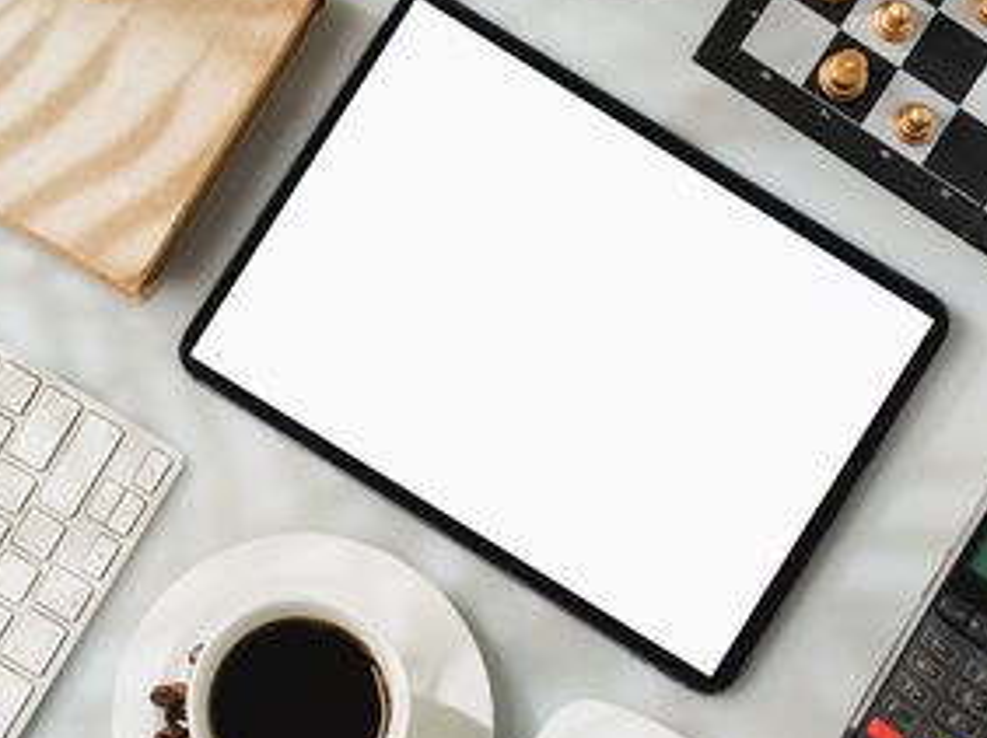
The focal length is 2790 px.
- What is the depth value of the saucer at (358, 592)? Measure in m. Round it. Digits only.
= 1.09
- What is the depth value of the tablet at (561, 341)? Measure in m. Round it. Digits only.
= 1.09
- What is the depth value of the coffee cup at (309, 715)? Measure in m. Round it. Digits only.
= 1.04
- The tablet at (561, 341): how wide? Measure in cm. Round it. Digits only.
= 25
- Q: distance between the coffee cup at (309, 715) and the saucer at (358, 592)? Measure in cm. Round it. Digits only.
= 6
